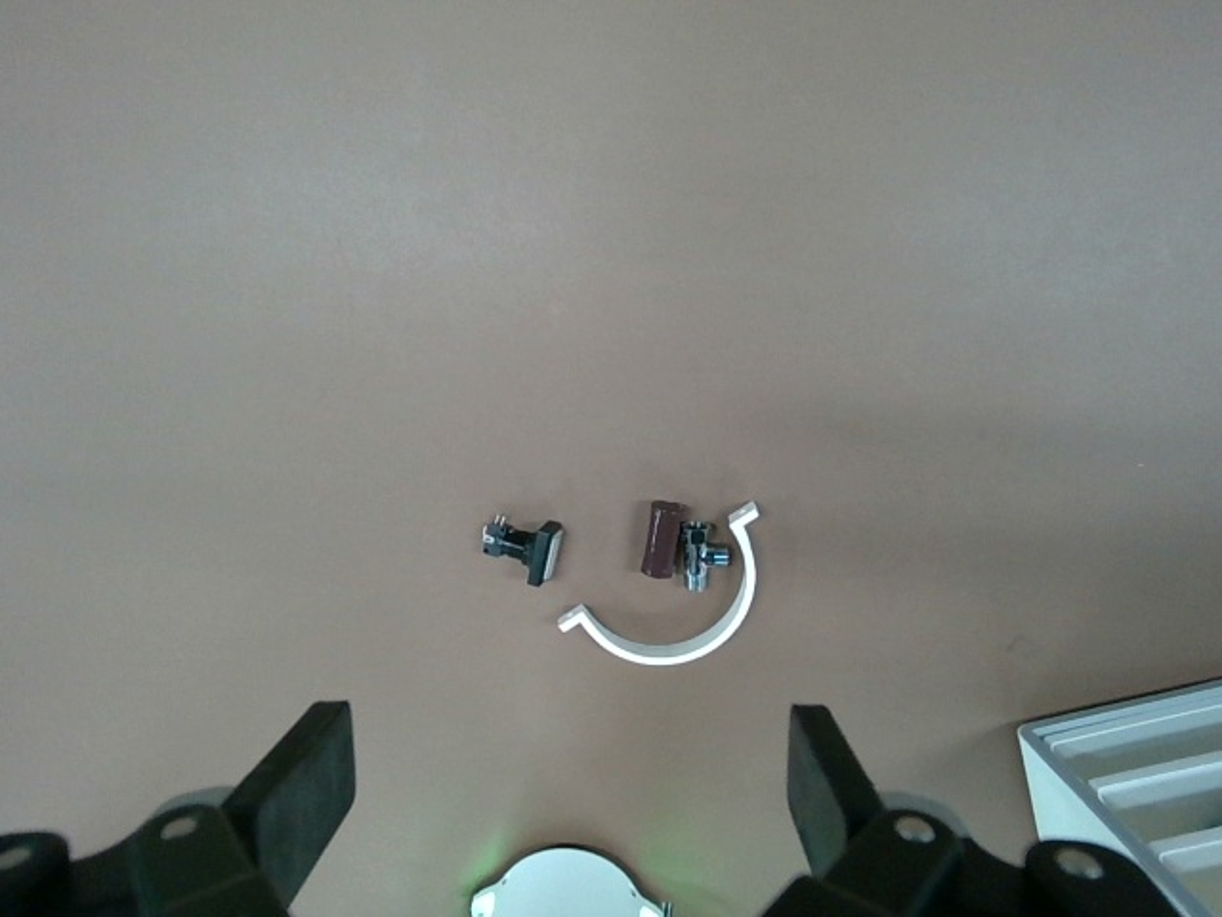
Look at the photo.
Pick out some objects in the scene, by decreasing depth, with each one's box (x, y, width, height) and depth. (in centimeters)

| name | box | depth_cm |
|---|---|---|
| white curved plastic strip | [558, 502, 202, 165] | 65.3 |
| black metal connector | [483, 516, 80, 70] | 62.1 |

